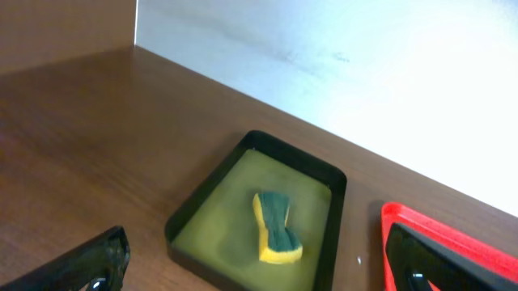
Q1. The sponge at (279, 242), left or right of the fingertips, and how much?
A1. 2.4 cm right

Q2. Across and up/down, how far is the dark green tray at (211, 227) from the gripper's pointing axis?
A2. 6.1 cm left / 16.7 cm down

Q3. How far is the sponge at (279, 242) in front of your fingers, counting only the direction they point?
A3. 16.1 cm

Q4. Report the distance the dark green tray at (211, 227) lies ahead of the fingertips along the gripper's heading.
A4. 18.2 cm

